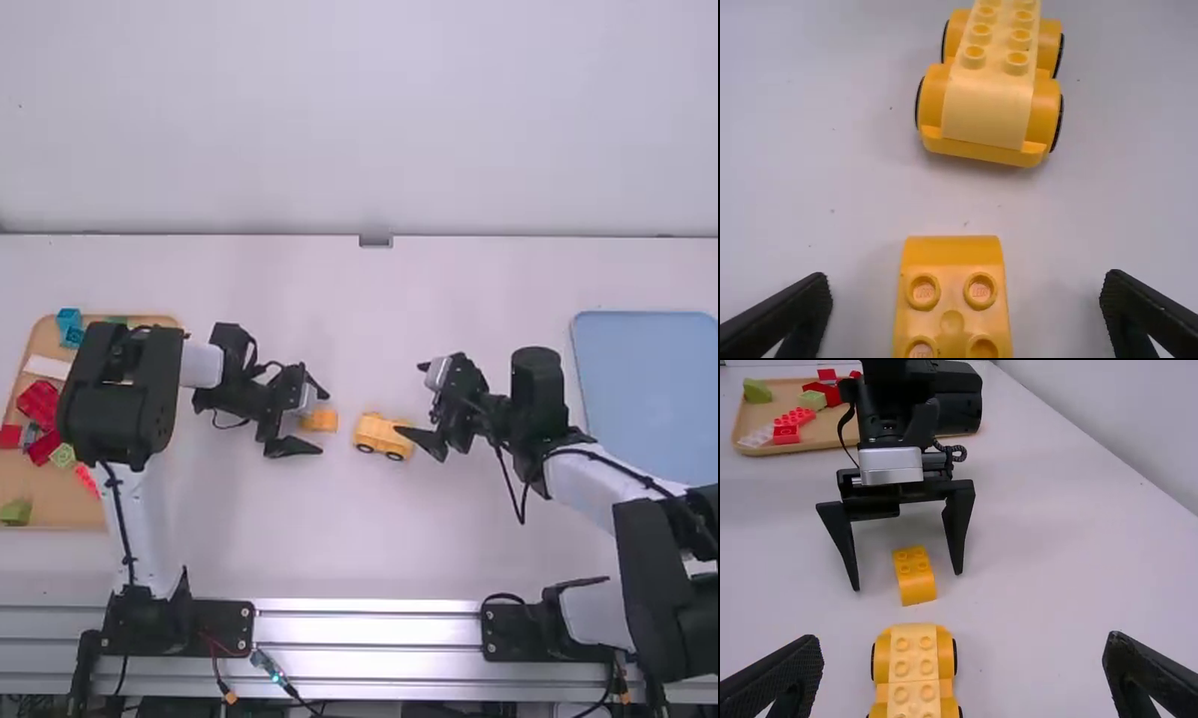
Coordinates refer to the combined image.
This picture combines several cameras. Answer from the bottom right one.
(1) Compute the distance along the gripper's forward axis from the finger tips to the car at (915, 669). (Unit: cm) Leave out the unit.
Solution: 6
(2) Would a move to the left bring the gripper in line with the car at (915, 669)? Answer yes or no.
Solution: Yes
